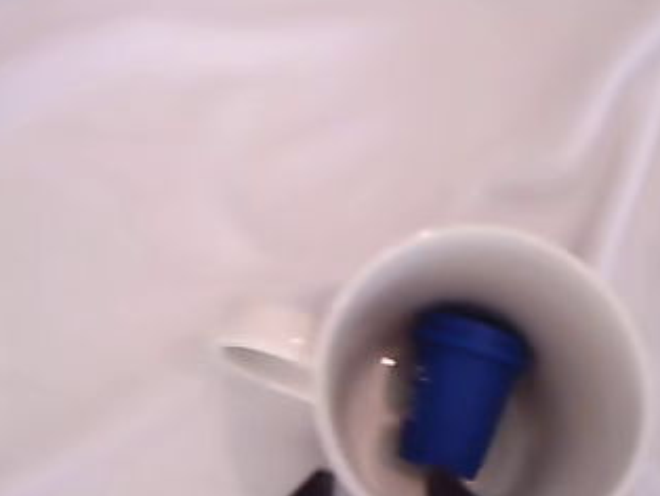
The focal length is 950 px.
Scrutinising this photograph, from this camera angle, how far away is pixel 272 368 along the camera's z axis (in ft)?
1.007

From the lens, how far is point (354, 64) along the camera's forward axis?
1.144 feet

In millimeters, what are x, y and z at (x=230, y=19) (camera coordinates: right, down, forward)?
(-36, -83, 350)

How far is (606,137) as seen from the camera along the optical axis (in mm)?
350

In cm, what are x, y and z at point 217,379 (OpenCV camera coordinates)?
(-3.7, 4.3, 30.9)

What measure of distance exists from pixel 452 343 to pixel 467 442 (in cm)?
3.0

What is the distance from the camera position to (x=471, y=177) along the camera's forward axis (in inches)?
13.32

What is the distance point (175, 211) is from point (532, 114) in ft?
0.439

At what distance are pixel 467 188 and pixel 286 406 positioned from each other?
0.101 meters

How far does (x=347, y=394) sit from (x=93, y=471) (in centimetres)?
8.4

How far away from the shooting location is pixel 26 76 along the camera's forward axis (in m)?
0.337

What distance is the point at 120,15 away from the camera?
34.6 centimetres

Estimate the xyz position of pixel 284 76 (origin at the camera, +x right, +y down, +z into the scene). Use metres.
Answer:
(-0.016, -0.062, 0.345)

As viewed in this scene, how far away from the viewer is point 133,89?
0.338 m

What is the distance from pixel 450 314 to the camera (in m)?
0.290

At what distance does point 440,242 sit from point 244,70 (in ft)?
0.398

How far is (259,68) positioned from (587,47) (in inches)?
4.85

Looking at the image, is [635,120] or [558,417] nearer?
[558,417]

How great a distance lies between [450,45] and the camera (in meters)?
0.354
